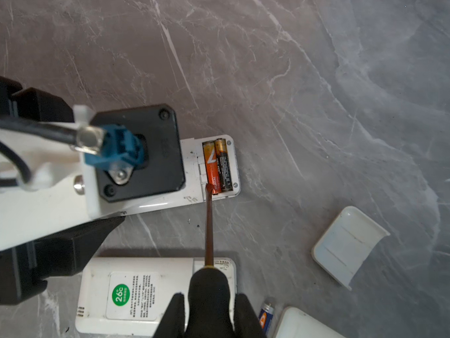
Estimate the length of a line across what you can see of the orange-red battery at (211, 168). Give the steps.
Physical size: about 4.4 cm
Edge pixels: (208, 141), (215, 193)
Size in the image = sqrt((215 - 208)^2 + (193 - 141)^2) = 52 px
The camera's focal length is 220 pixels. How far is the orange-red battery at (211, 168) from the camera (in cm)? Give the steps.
Distance from the camera = focal length * physical size / size in the image = 220 * 4.4 / 52 = 18.6 cm
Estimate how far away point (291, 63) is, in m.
0.250
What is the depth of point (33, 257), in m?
0.110
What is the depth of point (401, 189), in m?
0.199
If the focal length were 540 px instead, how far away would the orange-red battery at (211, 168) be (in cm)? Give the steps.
Distance from the camera = focal length * physical size / size in the image = 540 * 4.4 / 52 = 45.7 cm
